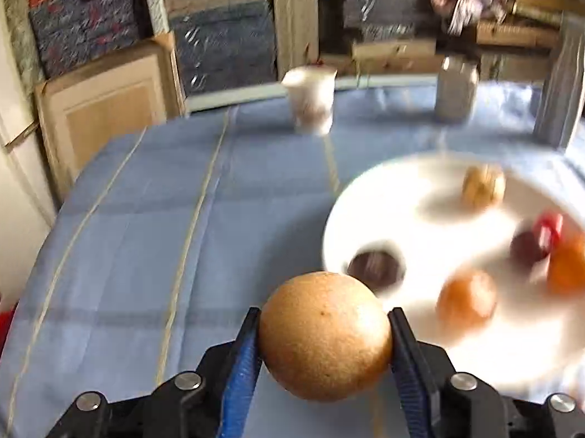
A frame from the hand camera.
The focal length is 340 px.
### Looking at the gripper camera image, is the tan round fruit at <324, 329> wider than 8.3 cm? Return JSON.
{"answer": false}

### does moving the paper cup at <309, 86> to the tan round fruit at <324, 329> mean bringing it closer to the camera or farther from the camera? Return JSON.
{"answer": "closer"}

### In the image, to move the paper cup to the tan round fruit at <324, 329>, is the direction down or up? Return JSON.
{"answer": "down"}

